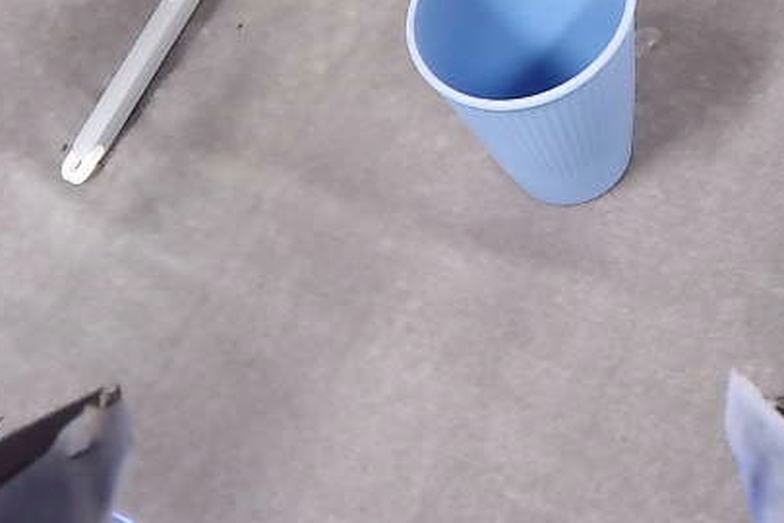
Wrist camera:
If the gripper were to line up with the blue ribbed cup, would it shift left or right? right
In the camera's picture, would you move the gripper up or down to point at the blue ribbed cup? up
